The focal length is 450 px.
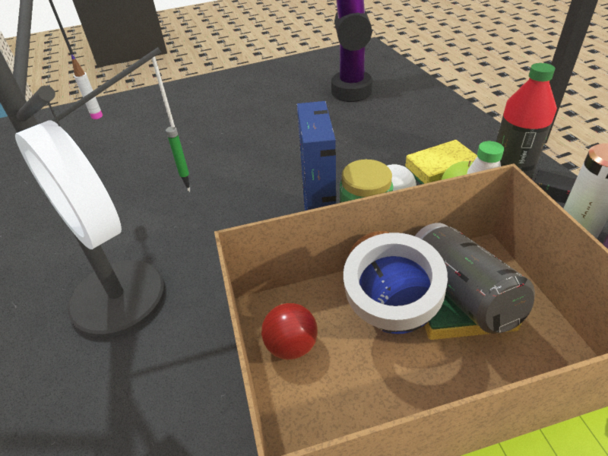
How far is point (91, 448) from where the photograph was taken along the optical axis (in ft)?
1.518

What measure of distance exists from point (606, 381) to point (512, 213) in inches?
9.46

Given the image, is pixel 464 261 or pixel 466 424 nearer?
pixel 466 424

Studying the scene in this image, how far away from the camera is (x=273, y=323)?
19.20 inches

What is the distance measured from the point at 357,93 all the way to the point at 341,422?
0.681m

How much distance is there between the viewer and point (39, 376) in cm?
52.6

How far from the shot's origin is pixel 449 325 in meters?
0.509

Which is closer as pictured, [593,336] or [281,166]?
[593,336]

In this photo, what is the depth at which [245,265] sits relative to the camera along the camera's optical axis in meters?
0.555

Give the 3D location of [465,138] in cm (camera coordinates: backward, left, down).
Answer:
(-83.6, -29.7, -16.4)

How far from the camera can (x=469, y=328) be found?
0.517 m

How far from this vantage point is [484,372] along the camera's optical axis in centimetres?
49.5

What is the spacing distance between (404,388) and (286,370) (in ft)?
0.425

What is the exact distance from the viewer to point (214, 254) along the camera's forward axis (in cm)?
65.5

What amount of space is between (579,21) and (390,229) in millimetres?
1923

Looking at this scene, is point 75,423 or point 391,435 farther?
point 75,423

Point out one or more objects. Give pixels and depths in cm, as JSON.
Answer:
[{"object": "jar", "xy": [480, 280], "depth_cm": 46.7}, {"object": "can", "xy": [591, 191], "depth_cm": 57.1}]

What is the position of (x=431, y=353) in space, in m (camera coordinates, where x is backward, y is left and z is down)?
(-0.516, -0.144, 0.142)
